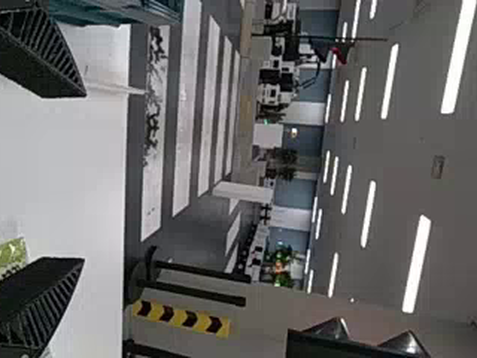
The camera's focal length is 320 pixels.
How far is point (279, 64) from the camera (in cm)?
875.0
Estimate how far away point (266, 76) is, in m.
8.76
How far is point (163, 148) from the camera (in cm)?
287.3
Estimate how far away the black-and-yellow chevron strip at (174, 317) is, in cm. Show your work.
True size ≈ 76.3 cm
Edge pixels: (132, 308), (228, 329)
Size in pixels = sqrt((228 - 132)^2 + (329 - 308)^2) = 98 px
Depth = focal length * true size / size in pixels = 320 * 76.3 / 98 = 249.1 cm
